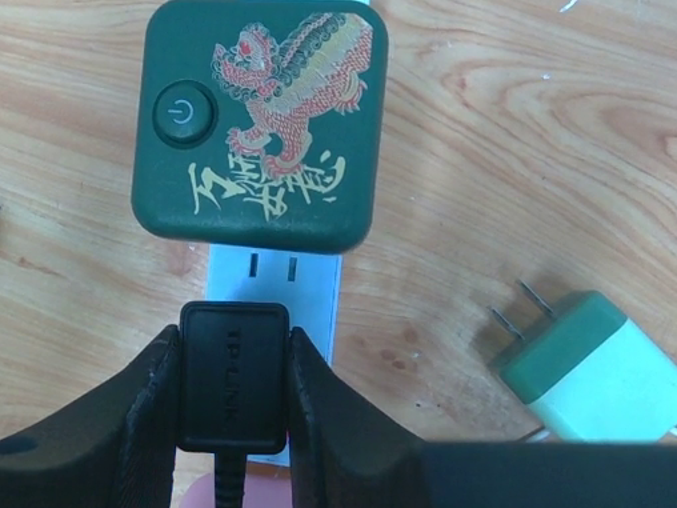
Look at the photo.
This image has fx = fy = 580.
The dark green cube adapter seen at (261, 99) is approximately 0.055 m in width.
In this photo, of the dark green cube adapter seen at (261, 99) and the pale blue power strip seen at (293, 279), the one closer to the camera is the dark green cube adapter.
